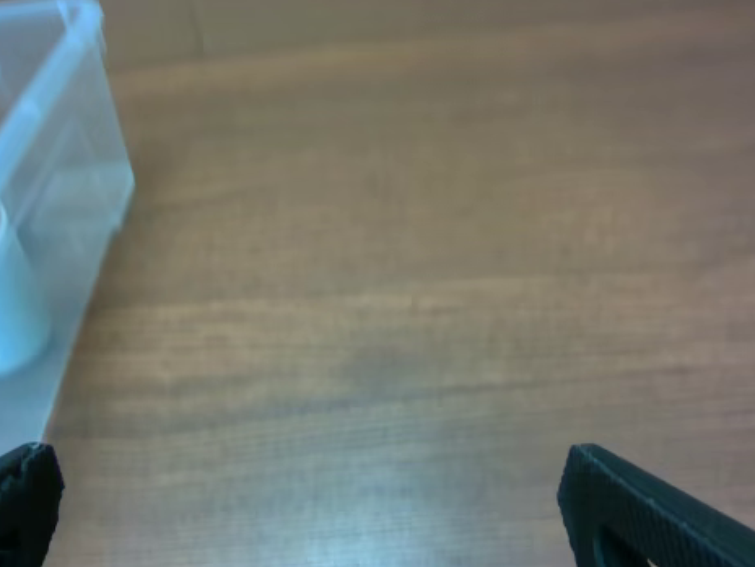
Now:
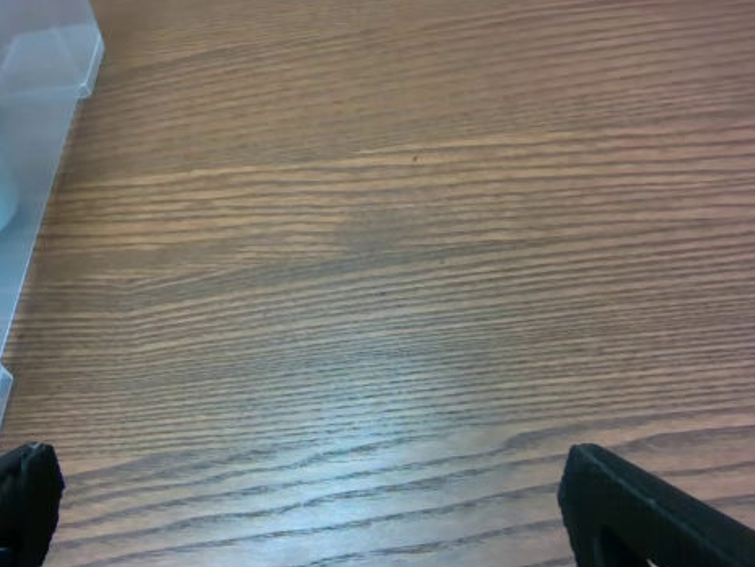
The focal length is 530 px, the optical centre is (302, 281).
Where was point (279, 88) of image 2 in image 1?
[291, 228]
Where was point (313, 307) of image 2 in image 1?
[320, 442]
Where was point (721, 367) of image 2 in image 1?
hidden
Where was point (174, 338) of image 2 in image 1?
[189, 469]
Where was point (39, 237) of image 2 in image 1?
[68, 363]
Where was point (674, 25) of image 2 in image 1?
[643, 182]
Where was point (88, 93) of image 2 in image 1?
[119, 228]
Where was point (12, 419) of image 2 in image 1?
hidden
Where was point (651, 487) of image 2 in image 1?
on the gripper
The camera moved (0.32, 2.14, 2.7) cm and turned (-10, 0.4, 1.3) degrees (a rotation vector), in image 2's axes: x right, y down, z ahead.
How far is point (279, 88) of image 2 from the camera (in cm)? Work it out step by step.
Match in image 1: (291, 228)
Lens distortion: small
With the camera's turn undone = (291, 228) rotated by (10, -0.4, -1.3) degrees = (285, 132)
Parallax in y = 132 − 88 = 44 px
Pixels from centre = 132 − 281 = -149 px
Depth = (focal length × move down − pixels from centre × move ahead) ÷ parallax = (530 × 2.14 − (-149) × 2.7) ÷ 44 = (1134.2 − (-402.3)) ÷ 44 = 1536.5 ÷ 44 = 34.9 cm
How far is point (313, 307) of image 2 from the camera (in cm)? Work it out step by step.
Match in image 1: (320, 442)
Lens distortion: small
With the camera's turn undone = (320, 442) rotated by (10, -0.4, -1.3) degrees = (318, 345)
Parallax in y = 345 − 307 = 38 px
Pixels from centre = 345 − 281 = 64 px
Depth = (focal length × move down − pixels from centre × move ahead) ÷ parallax = (530 × 2.14 − 64 × 2.7) ÷ 38 = (1134.2 − 172.8) ÷ 38 = 961.4 ÷ 38 = 25.3 cm
